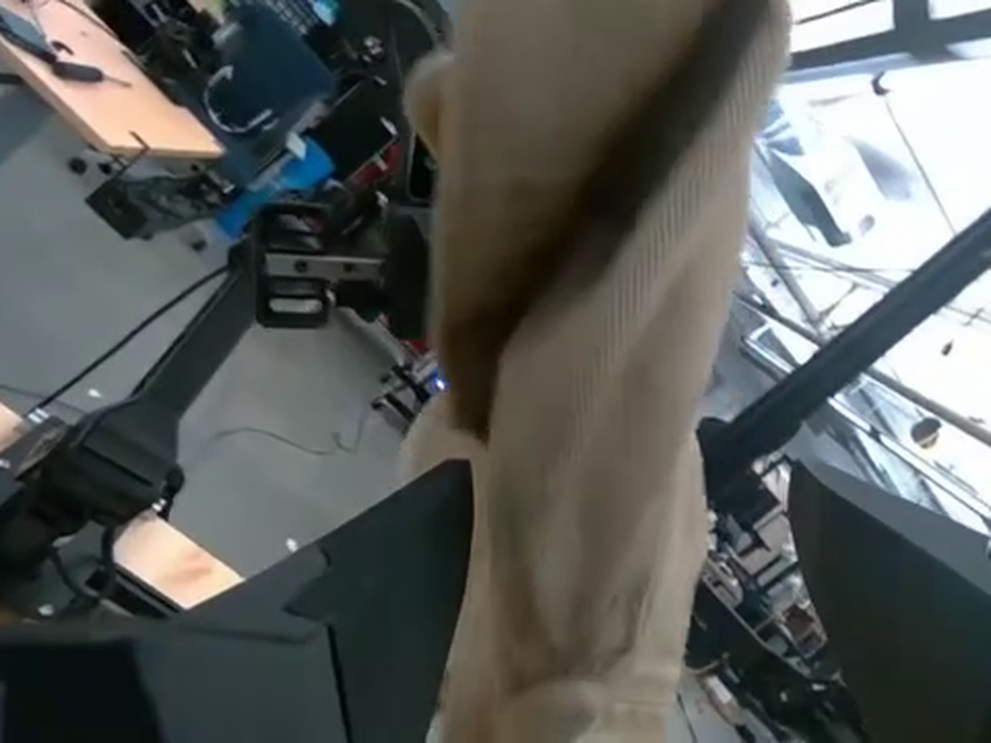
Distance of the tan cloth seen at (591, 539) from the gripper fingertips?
1.1 centimeters

